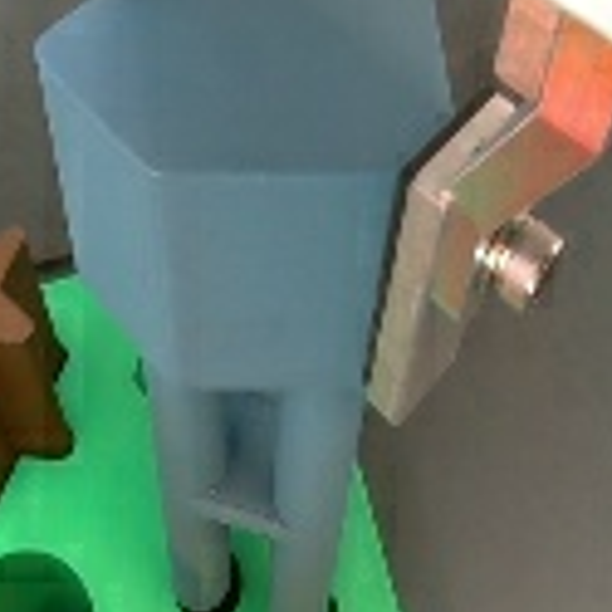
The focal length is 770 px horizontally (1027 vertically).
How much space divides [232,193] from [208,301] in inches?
0.79

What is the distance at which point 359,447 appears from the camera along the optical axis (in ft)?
1.056

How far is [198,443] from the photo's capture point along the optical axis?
0.616 ft

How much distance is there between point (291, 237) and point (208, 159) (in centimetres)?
1.7

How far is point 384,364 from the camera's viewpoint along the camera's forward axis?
0.138m

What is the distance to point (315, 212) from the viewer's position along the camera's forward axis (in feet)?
0.417

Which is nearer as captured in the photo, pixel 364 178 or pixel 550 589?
pixel 364 178

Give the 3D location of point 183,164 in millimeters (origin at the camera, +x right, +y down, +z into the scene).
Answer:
(-20, -17, 122)

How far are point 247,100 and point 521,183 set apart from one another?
0.045 meters

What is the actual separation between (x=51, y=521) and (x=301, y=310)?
0.147 metres

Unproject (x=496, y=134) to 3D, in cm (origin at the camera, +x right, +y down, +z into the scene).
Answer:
(2.7, -1.8, 11.5)

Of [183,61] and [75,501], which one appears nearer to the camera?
[183,61]

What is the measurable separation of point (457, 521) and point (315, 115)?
0.677ft

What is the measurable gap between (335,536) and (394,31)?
10.1 cm

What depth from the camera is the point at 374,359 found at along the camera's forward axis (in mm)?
143

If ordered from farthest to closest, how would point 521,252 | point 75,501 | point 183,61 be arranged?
point 75,501
point 183,61
point 521,252

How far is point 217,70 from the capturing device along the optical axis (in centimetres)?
13.3

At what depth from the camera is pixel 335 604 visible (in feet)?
0.796

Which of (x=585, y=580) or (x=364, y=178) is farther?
(x=585, y=580)

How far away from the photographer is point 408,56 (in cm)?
14.0

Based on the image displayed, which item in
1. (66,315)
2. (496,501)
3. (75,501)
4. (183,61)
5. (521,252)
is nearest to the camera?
(521,252)

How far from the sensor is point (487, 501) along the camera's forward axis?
0.312m

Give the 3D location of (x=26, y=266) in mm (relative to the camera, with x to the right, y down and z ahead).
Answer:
(-92, -10, 247)
